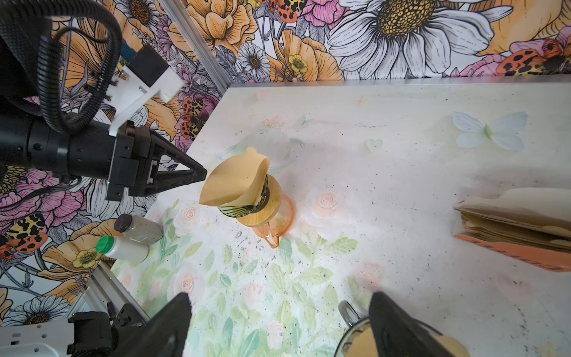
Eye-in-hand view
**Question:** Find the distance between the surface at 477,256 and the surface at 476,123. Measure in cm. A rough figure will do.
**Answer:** 24 cm

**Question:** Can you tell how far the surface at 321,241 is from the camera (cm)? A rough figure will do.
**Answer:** I'd say 39 cm.

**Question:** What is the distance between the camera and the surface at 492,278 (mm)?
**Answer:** I'd estimate 282 mm.

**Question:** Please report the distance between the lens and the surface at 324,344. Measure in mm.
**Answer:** About 321 mm.

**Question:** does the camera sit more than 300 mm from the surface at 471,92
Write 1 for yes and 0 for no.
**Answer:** 1

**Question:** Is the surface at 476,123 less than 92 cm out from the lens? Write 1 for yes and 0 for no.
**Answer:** 1

